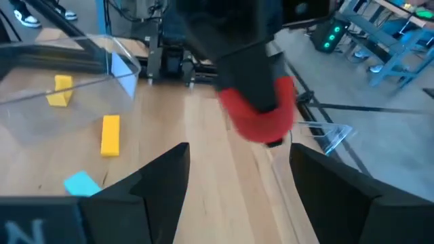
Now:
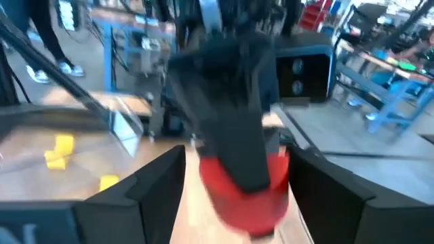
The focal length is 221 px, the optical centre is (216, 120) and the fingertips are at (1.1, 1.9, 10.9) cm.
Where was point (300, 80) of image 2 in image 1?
[304, 2]
